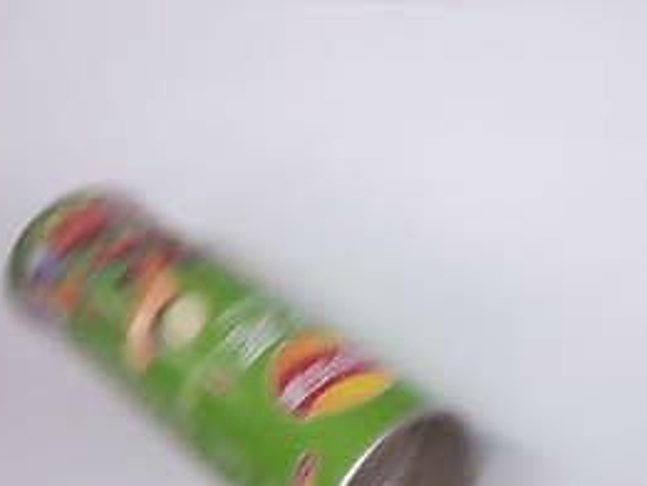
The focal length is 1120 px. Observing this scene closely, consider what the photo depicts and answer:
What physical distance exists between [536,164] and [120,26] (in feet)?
1.004

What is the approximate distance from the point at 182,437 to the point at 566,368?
5.67 inches

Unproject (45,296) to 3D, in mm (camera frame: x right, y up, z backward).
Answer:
(-112, -21, -492)

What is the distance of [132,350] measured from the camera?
17.63 inches

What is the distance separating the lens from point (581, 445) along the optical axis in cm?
40.4

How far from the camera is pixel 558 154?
0.469 m

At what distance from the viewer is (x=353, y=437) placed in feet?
1.234

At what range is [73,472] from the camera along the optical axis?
0.528 m

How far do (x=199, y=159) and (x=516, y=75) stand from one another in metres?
0.174

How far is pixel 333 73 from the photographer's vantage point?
0.566 metres

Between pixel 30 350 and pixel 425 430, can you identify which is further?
pixel 30 350

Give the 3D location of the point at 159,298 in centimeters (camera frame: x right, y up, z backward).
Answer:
(-6.1, -2.1, -44.9)

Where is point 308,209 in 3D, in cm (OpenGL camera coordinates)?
(-0.7, 1.6, -53.1)

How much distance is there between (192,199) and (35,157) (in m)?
0.127

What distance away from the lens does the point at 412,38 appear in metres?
0.548

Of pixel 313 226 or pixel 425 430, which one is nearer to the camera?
pixel 425 430

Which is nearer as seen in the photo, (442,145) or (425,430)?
(425,430)

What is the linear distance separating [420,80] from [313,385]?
0.193m

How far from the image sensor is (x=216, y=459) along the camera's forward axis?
415 mm

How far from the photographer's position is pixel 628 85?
46.6 centimetres

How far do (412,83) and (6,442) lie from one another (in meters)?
0.250
